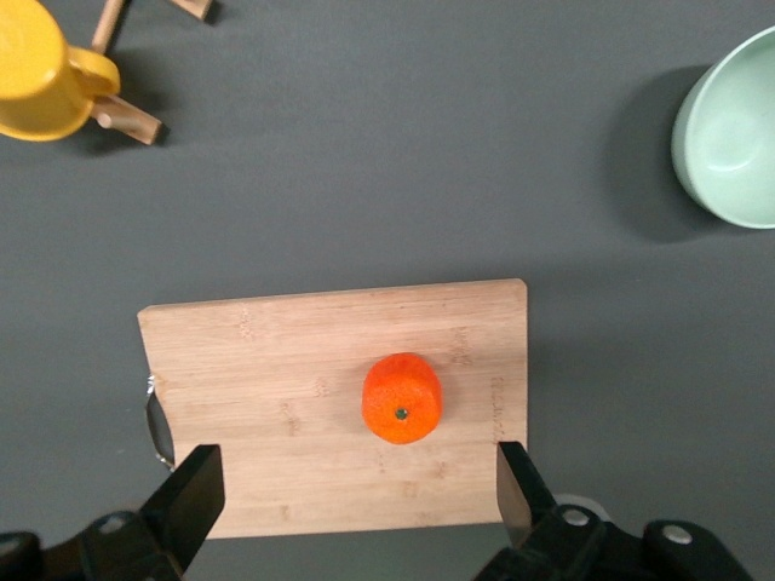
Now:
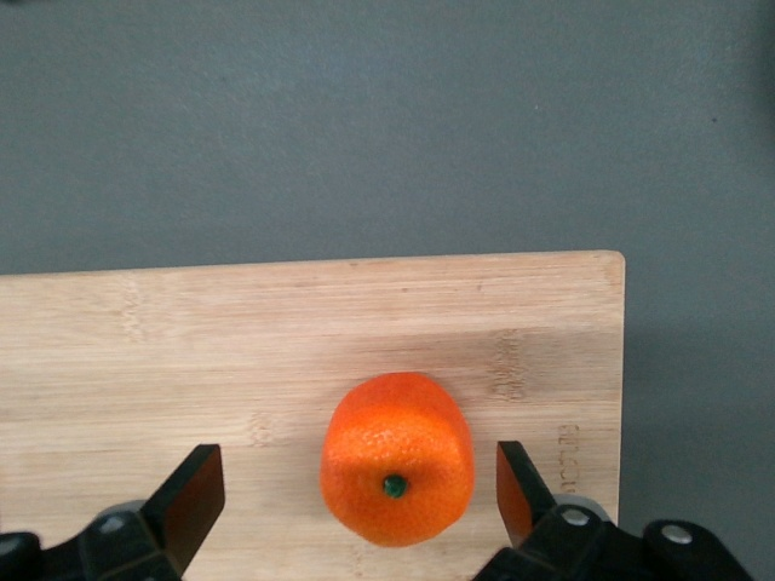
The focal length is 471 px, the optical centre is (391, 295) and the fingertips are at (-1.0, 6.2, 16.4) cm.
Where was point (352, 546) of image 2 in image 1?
[377, 449]
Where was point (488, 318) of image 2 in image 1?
[449, 321]
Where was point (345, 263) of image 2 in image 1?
[367, 293]
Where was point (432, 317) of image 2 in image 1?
[418, 322]
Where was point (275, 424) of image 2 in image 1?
[330, 383]
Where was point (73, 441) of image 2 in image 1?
[213, 398]
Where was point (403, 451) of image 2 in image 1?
[405, 397]
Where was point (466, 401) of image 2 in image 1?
[438, 366]
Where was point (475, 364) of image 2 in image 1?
[443, 347]
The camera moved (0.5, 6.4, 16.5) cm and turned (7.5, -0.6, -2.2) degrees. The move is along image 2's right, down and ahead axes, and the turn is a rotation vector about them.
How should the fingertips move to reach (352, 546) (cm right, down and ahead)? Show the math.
Match in image 1: (377, 449)
Lens distortion: small, but the point shifts too little to triangulate reliably
Depth ≈ 24.6 cm
Right of the camera = (x − centre x) × depth / focal length = (352 − 391) × 24.6 / 471 = -2.0 cm
Down from the camera = (y − centre y) × depth / focal length = (546 − 295) × 24.6 / 471 = 13.1 cm
From the fingertips = (right, down, depth) − fingertips = (-2.0, 13.1, 24.6) − (-1.0, 6.2, 16.4) = (-1.0, 6.9, 8.2) cm
Between the fingers? no
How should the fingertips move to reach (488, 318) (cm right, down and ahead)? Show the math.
Match in image 1: (449, 321)
Lens distortion: small
Corrected for the turn = (449, 321) rotated by (-7.5, 0.6, 2.2) degrees = (453, 386)
Parallax in y = 386 − 318 = 68 px
Pixels from centre = 386 − 295 = 91 px
Depth = (focal length × move down − pixels from centre × move ahead) / parallax = (471 × 6.4 − 91 × 16.5) / 68 = (3014.4 − 1501.5) / 68 = 1512.9 / 68 = 22.2 cm
Right of the camera = (x − centre x) × depth / focal length = (488 − 391) × 22.2 / 471 = 4.6 cm
Down from the camera = (y − centre y) × depth / focal length = (318 − 295) × 22.2 / 471 = 1.1 cm
From the fingertips = (right, down, depth) − fingertips = (4.6, 1.1, 22.2) − (-1.0, 6.2, 16.4) = (5.6, -5.1, 5.8) cm
Between the fingers? no
